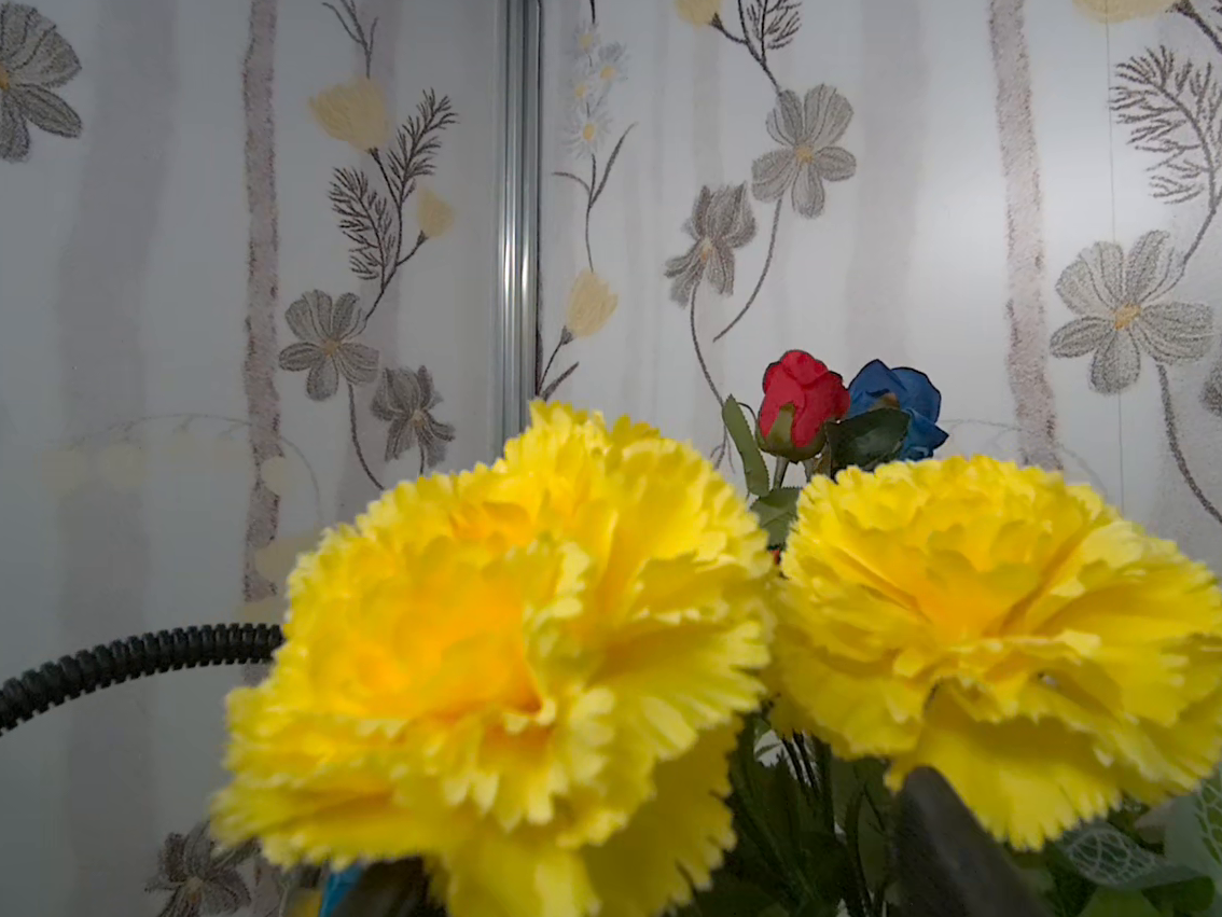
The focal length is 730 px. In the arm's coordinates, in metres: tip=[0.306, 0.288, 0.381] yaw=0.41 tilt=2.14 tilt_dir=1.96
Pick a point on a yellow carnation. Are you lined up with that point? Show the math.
Yellow carnation: pixel (554, 764)
Going straight down, the gripper lands at: (677, 823)
Error right in the image ≈ -0.012 m
Error up in the image ≈ -0.022 m (measured in the arm's xy plane; from this camera angle, the point appears above the landing spot)
Image right, in the arm's axes = (cos(yaw), sin(yaw)) = (cos(0.41), sin(0.41)) = (0.917, 0.399)
Image up, in the arm's axes = (-sin(yaw), cos(yaw)) = (-0.399, 0.917)
Move = error right × image right + error up × image up = -0.012 × (0.917, 0.399) + (-0.022) × (-0.399, 0.917) = (-0.002, -0.025) m
Target = tip + move = (0.306, 0.288) + (-0.002, -0.025) = (0.304, 0.263) m
Length of the move = √((-0.002)² + (-0.025)²) = 0.025 m
Lined up (within 0.02 m)? 0.025 ≥ 0.02, so no
